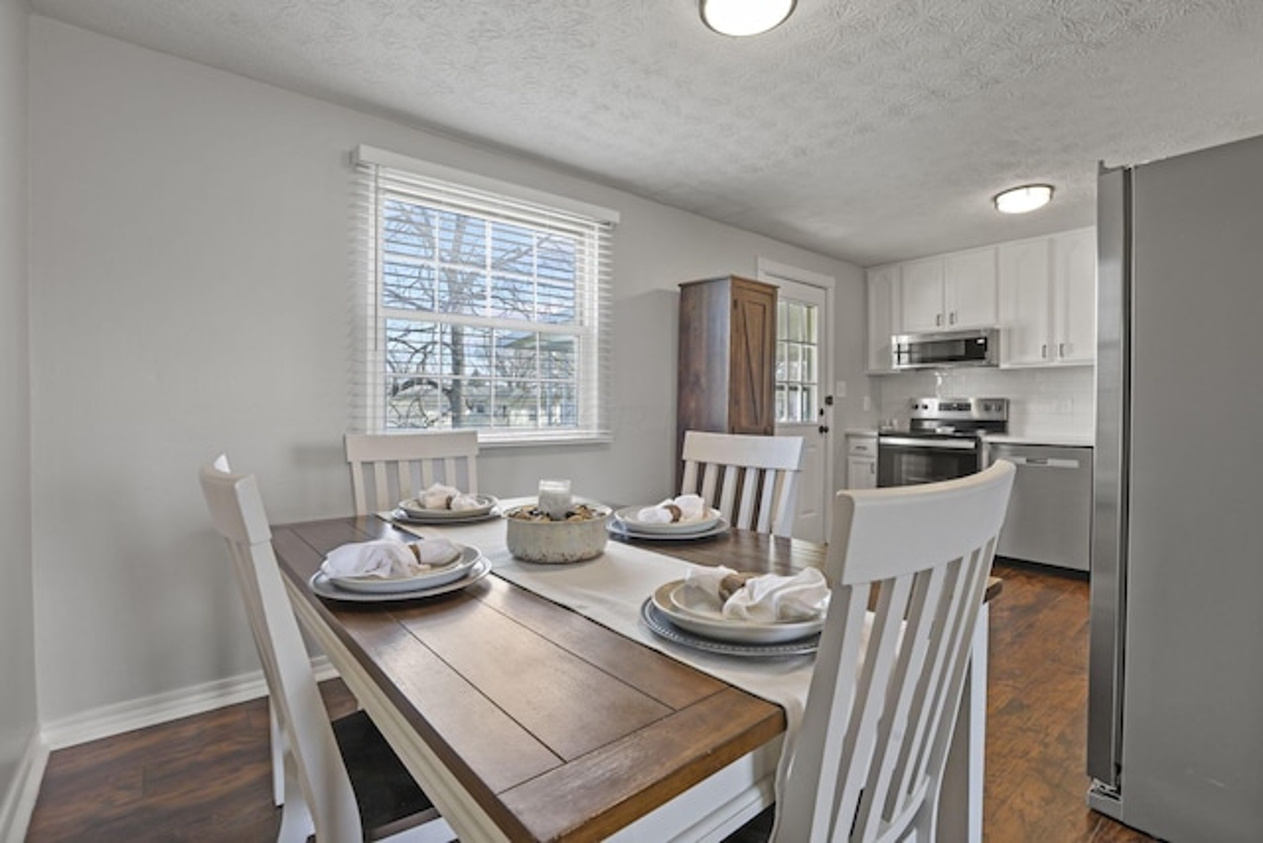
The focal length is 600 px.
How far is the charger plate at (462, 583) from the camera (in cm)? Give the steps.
Endpoints: (309, 588), (491, 570)
True size ≈ 33.4 cm
Apparent size = √((491 - 309)² + (588 - 570)²) = 183 px
Distance = focal length · true size / apparent size = 600 · 33.4 / 183 = 109.5 cm
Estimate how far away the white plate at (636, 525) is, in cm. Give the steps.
Endpoints: (612, 516), (724, 522)
True size ≈ 29.0 cm
Apparent size = √((724 - 612)² + (522 - 516)²) = 112 px
Distance = focal length · true size / apparent size = 600 · 29.0 / 112 = 155.4 cm
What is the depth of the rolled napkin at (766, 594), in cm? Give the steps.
Endpoints: (689, 584), (827, 586)
True size ≈ 20.9 cm
Apparent size = √((827 - 689)² + (586 - 584)²) = 138 px
Distance = focal length · true size / apparent size = 600 · 20.9 / 138 = 90.9 cm
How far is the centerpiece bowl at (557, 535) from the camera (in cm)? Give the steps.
Endpoints: (505, 536), (609, 532)
True size ≈ 22.6 cm
Apparent size = √((609 - 505)² + (536 - 532)²) = 104 px
Distance = focal length · true size / apparent size = 600 · 22.6 / 104 = 130.4 cm
